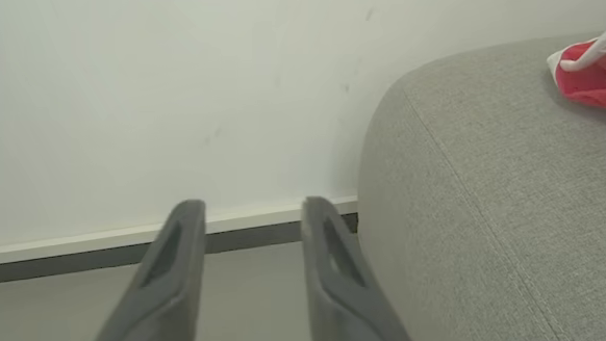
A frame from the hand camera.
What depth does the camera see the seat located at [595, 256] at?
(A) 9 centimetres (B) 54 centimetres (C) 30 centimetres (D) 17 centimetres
C
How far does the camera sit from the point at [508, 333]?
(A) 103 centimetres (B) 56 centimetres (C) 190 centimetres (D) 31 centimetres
D
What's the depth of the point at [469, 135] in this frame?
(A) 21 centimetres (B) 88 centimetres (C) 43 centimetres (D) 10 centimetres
C
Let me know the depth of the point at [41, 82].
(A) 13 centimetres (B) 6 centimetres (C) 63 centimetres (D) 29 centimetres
C
